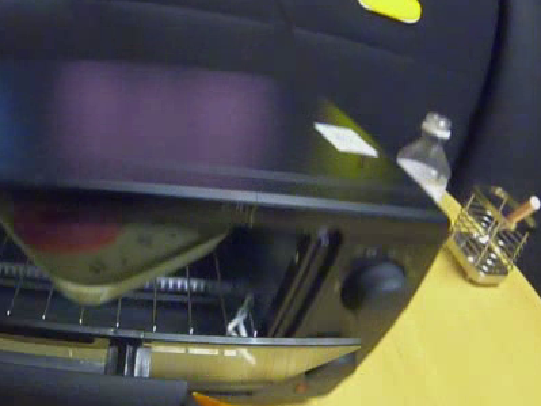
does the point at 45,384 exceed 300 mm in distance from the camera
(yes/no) No.
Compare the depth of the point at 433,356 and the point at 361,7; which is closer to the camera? The point at 433,356.
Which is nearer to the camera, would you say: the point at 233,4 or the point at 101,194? The point at 101,194.
